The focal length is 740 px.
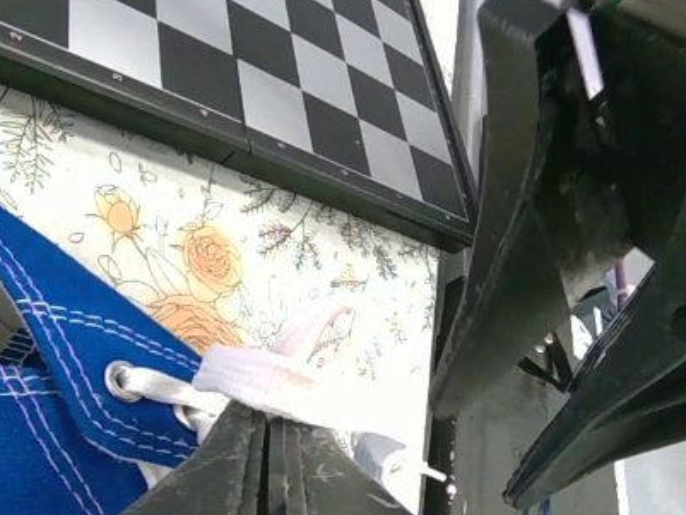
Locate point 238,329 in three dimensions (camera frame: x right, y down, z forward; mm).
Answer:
(-38, 26, 263)

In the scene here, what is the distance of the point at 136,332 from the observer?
0.162 meters

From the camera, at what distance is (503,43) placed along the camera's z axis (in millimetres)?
171

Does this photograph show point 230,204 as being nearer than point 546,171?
No

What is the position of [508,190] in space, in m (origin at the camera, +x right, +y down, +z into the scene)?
(0.041, -0.016, 0.191)

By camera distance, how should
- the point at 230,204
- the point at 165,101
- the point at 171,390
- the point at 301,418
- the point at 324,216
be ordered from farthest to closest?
the point at 324,216 > the point at 230,204 > the point at 165,101 > the point at 171,390 > the point at 301,418

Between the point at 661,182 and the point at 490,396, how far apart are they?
183mm

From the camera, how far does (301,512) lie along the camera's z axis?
8.1 cm

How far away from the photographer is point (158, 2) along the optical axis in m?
0.289

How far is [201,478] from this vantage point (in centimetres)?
9.2

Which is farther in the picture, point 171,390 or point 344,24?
point 344,24

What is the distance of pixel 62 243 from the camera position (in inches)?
9.00

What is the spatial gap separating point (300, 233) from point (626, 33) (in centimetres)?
18.0

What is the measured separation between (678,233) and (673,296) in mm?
15

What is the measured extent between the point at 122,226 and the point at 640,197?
16.1 cm

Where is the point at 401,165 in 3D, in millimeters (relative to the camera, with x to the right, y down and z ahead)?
(27, -44, 362)

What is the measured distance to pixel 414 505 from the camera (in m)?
0.278

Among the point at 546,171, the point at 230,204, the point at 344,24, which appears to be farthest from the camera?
the point at 344,24

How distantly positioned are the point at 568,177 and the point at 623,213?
0.110ft

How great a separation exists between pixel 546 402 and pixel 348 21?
0.222m

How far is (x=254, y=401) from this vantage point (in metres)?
0.120

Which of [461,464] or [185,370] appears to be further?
[461,464]

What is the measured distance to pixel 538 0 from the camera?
0.545 ft
